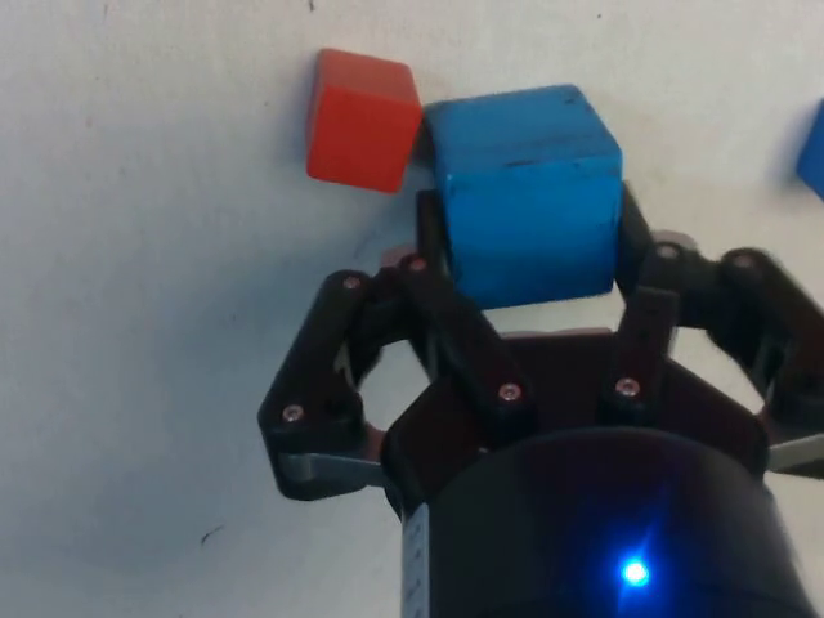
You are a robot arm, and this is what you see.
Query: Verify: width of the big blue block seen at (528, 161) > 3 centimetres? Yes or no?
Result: Yes.
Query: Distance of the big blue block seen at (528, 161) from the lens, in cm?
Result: Depth: 20.8 centimetres.
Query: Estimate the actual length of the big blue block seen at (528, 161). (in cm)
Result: Somewhere around 6.8 centimetres.
